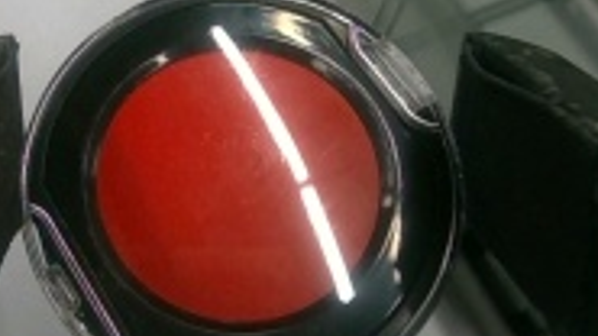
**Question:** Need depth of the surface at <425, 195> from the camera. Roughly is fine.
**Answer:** 4 in.

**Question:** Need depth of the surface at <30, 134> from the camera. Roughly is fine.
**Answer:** 3 in.

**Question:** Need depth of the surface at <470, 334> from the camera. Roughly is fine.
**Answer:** 6 in.

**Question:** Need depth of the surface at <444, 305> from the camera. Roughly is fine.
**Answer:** 6 in.

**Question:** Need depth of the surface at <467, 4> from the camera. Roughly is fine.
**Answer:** 7 in.

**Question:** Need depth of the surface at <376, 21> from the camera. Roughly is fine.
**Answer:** 6 in.

